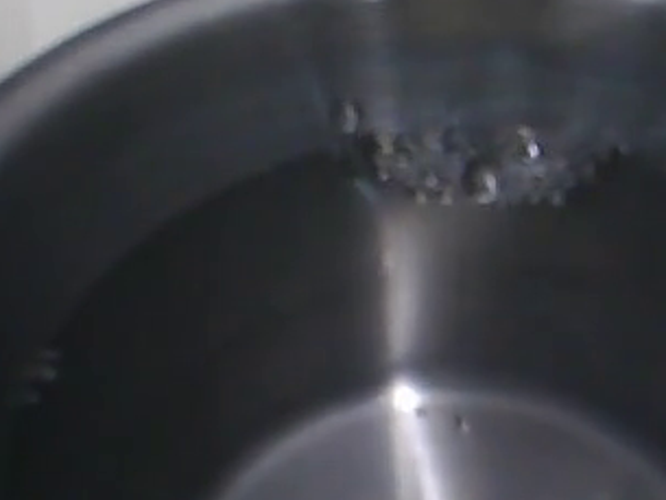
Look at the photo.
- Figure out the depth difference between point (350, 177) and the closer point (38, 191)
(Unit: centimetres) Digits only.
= 2.3
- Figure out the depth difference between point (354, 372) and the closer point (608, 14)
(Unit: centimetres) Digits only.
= 2.7
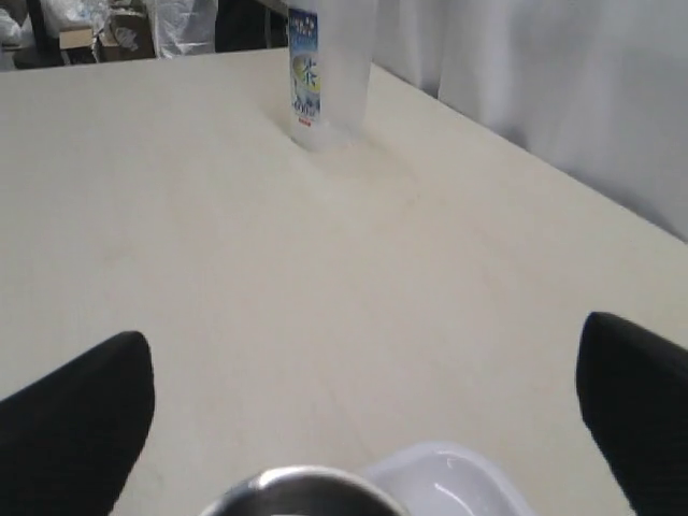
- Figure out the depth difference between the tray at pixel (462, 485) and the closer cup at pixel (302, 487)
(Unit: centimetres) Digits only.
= 9.2
